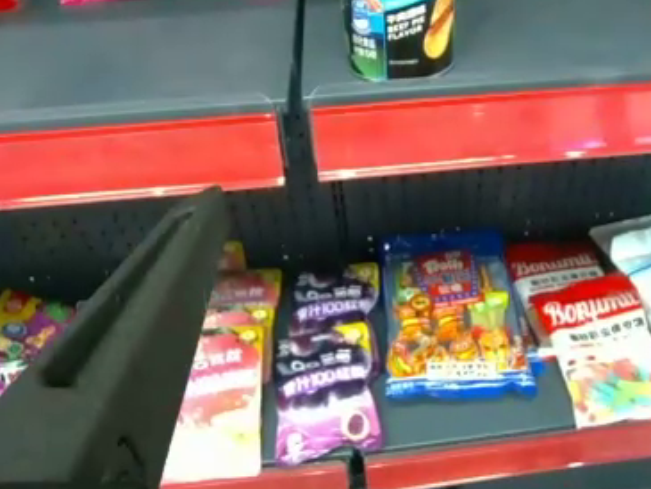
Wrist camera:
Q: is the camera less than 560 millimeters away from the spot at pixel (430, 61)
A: Yep
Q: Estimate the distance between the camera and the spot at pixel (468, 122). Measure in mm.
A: ~308 millimeters
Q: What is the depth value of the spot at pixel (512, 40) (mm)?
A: ~350 millimeters
